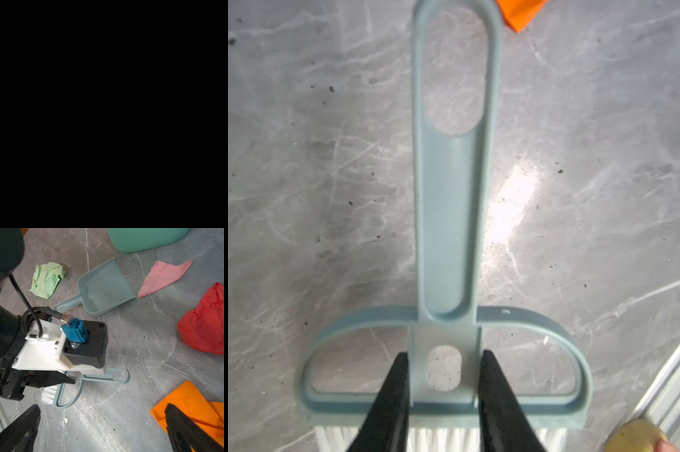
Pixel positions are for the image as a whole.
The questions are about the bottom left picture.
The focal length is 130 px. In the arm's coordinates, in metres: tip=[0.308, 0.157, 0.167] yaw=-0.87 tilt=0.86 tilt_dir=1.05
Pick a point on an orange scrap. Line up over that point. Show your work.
Orange scrap: at (190, 397)
Going straight down, the gripper lands at: (132, 395)
Gap right in the picture: about 0.087 m
Gap up in the picture: about 0.000 m
Picture right, in the arm's axes = (cos(yaw), sin(yaw)) = (cos(-0.87), sin(-0.87)) = (0.645, -0.764)
Picture up, in the arm's axes = (-sin(yaw), cos(yaw)) = (0.764, 0.645)
Move = gap right * picture right + gap up * picture up = 0.087 * (0.645, -0.764) + 0.000 * (0.764, 0.645) = (0.056, -0.066) m
New position = tip + move = (0.308, 0.157) + (0.056, -0.066) = (0.364, 0.091) m
Length of the move = sqrt(0.056^2 + (-0.066)^2) = 0.087 m
Lined up to begin with (within 0.02 m)? 0.087 >= 0.02, so no
